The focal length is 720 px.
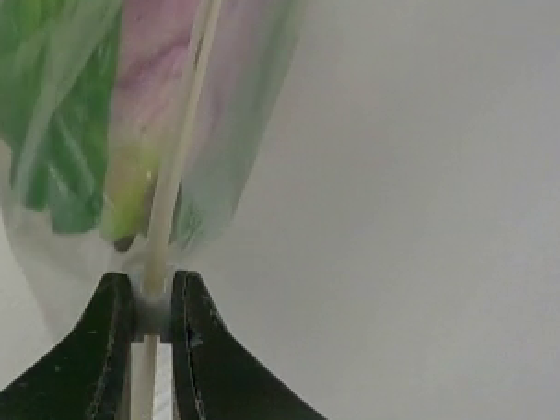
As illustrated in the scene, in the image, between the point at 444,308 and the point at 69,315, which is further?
the point at 444,308

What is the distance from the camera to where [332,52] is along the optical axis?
1.431 feet

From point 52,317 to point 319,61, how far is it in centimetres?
21.3

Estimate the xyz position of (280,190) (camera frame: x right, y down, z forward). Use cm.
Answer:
(-0.1, -1.1, 42.3)

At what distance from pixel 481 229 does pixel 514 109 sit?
7.9cm

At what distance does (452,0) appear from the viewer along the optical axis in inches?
18.19

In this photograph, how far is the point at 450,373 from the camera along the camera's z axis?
1.482 ft

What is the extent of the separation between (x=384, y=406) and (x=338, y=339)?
48mm

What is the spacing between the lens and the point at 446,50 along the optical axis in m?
0.46

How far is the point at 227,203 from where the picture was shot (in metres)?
0.41

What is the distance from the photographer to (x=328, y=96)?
435 mm

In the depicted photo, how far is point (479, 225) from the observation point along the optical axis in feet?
1.51

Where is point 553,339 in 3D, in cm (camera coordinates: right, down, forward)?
(16.6, 8.0, 47.4)

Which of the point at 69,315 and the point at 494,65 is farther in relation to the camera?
the point at 494,65

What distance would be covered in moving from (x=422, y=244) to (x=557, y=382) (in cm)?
12.3

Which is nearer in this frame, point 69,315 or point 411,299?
point 69,315

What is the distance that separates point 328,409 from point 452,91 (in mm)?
206

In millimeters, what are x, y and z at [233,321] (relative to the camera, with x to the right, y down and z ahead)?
(-28, 63, 412)

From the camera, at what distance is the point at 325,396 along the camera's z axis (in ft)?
1.40

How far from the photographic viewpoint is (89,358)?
97mm

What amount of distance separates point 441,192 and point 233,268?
0.450 feet
